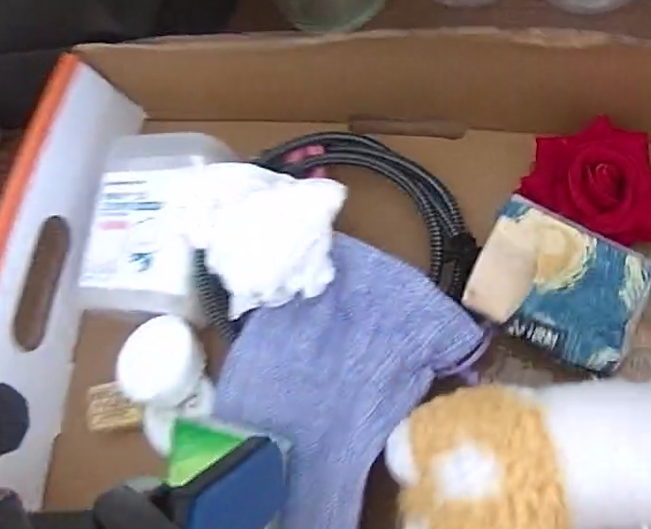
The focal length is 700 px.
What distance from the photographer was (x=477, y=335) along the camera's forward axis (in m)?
0.26

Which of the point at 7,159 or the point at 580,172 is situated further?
the point at 7,159

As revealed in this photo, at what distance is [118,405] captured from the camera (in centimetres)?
32.4

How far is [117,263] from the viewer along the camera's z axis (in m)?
0.31

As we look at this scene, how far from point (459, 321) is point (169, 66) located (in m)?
0.19

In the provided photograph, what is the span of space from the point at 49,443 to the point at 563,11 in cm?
34.6

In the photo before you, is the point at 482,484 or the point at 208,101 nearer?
the point at 482,484

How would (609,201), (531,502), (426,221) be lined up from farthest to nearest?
1. (426,221)
2. (609,201)
3. (531,502)

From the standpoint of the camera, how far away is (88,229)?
361 millimetres

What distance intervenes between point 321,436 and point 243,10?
261 mm

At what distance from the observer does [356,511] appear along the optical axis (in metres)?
0.25

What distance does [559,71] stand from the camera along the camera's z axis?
0.852 ft

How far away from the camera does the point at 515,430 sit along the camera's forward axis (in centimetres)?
21.0

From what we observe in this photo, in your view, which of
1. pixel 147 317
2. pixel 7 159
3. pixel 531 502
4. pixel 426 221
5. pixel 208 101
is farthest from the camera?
pixel 7 159

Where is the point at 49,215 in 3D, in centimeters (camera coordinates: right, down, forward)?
(-14.1, -2.5, 33.7)

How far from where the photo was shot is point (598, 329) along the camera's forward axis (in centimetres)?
24.4

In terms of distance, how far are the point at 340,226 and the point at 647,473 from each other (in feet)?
0.57

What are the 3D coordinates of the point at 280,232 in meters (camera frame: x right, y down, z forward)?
(-0.018, -0.012, 0.273)

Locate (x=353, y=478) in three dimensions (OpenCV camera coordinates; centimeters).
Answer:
(0.9, 7.9, 25.4)

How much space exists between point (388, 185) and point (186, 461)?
0.493 feet

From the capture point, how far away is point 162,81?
34.7 centimetres

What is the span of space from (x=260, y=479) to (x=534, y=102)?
0.705 ft

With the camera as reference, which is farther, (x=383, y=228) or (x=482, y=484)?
(x=383, y=228)
